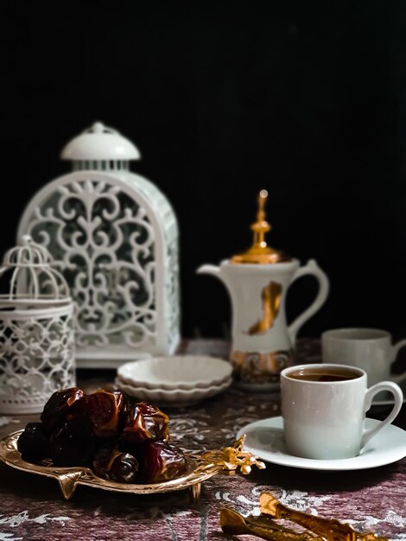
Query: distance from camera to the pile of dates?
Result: Approx. 3.3ft
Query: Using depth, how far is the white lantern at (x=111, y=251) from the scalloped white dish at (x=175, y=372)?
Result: Approx. 0.5ft
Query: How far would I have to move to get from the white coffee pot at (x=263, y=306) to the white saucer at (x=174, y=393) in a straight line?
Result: Approx. 0.4ft
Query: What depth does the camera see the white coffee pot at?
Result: Approx. 4.1ft
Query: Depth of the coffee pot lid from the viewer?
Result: Approx. 4.1ft
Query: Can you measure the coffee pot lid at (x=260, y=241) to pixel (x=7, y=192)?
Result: Approx. 1.4ft
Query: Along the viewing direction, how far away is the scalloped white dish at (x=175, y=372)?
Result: Approx. 4.2ft
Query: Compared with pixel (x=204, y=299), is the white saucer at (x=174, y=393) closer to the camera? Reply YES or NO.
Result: YES
